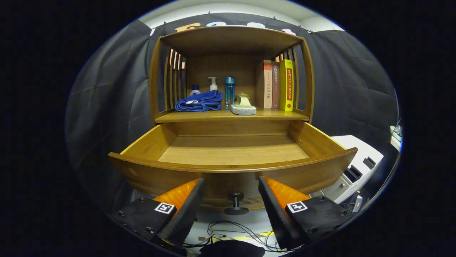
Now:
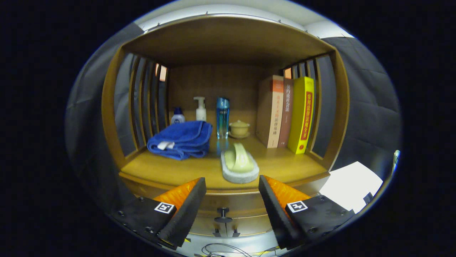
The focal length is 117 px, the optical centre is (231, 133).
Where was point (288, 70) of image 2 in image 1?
[278, 57]
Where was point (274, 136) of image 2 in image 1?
[268, 99]
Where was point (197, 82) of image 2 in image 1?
[210, 67]
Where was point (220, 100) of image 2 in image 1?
[228, 78]
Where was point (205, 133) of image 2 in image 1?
[218, 96]
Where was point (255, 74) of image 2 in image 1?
[253, 61]
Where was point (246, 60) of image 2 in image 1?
[245, 51]
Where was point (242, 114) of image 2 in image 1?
[244, 89]
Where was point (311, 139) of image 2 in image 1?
[295, 101]
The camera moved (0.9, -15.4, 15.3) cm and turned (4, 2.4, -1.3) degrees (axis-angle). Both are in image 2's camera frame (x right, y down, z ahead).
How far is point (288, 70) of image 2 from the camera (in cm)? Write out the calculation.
In image 1: (278, 57)
Lens distortion: too large to triangulate
Depth by eye ≈ 42.8 cm
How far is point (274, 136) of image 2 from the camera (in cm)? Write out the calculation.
In image 1: (268, 99)
Lens distortion: too large to triangulate
Depth by eye ≈ 38.4 cm
